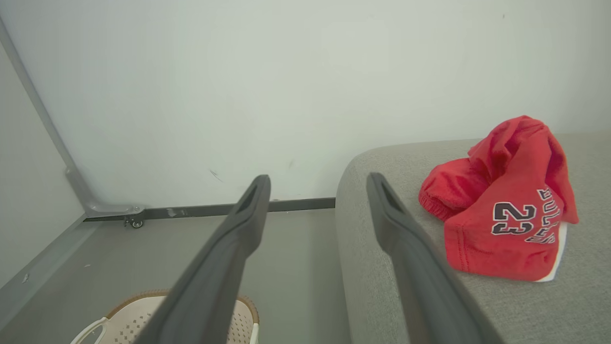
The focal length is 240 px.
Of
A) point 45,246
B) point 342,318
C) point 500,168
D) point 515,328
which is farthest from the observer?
point 45,246

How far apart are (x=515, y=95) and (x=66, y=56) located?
1317 millimetres

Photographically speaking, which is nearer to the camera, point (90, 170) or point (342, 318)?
point (342, 318)

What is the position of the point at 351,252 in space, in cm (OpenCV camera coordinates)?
(7.6, 13.3, 39.0)

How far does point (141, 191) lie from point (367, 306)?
93.3 centimetres

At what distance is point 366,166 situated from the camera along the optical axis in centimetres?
48.4

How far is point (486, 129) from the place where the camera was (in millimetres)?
755

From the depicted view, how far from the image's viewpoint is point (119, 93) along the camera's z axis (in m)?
0.75

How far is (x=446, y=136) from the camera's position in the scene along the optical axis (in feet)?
2.54

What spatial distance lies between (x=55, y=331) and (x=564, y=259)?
103.0 cm

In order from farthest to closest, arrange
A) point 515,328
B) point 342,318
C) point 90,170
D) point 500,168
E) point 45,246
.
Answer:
point 90,170
point 45,246
point 342,318
point 500,168
point 515,328

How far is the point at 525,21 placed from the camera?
608 millimetres

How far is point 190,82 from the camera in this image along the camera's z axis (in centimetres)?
73.2

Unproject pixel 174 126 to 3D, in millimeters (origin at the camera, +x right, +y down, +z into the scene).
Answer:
(-421, -148, 795)

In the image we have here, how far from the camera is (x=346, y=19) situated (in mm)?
637

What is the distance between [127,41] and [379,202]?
0.88 meters

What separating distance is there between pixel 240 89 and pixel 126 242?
26.66 inches

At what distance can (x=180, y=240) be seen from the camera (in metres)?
0.84

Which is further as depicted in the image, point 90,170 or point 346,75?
point 90,170

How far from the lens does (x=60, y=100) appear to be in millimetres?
757

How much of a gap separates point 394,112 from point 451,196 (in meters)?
0.53

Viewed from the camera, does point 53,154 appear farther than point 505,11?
Yes

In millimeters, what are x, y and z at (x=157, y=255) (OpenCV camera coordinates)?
(-493, 278, 783)
